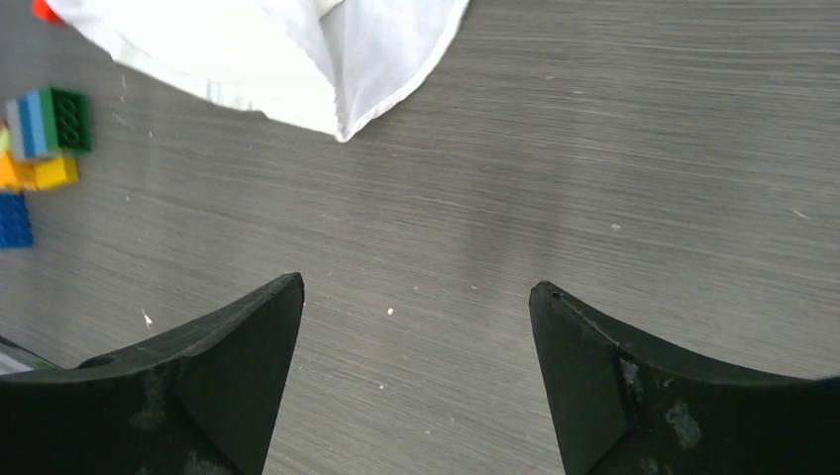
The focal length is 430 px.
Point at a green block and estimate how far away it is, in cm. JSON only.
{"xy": [62, 103], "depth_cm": 43.5}
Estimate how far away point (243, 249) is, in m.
0.383
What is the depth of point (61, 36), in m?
0.458
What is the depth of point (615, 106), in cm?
26.8
